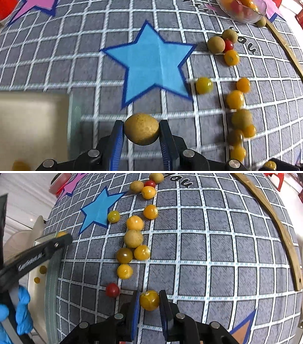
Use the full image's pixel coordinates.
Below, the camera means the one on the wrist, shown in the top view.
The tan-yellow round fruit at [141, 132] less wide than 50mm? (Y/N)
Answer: Y
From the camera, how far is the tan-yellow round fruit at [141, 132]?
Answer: About 106mm
